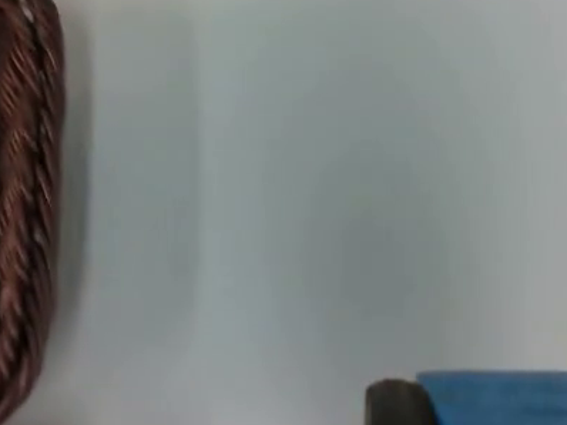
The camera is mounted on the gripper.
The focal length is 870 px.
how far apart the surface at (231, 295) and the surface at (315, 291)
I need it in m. Just about 0.037 metres.
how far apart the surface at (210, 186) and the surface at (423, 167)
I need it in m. Just about 0.098 metres.
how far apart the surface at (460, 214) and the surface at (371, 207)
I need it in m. Just about 0.040 metres.
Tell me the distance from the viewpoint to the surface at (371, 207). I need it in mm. 393 millimetres.
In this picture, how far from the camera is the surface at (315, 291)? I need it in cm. Estimated at 38.4 centimetres.
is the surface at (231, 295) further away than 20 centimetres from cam Yes
